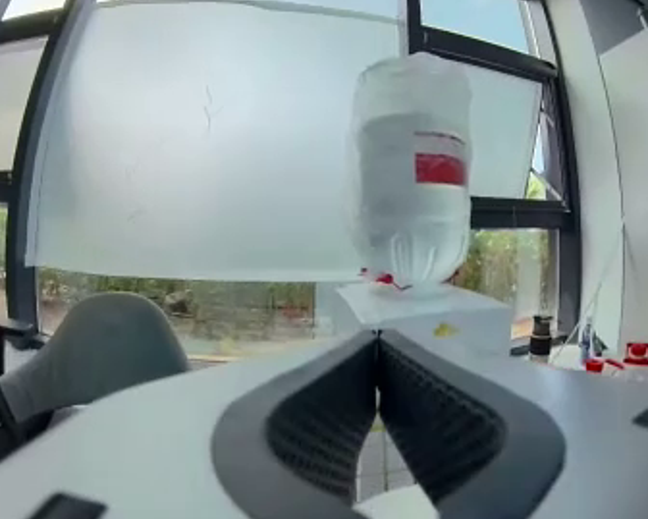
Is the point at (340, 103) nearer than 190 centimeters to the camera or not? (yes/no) Yes.
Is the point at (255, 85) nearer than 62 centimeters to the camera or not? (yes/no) No.
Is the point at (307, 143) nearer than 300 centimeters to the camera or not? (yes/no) Yes.
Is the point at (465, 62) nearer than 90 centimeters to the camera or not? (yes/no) No.
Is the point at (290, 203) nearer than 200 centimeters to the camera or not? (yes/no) Yes.
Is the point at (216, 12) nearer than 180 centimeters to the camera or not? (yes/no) Yes.
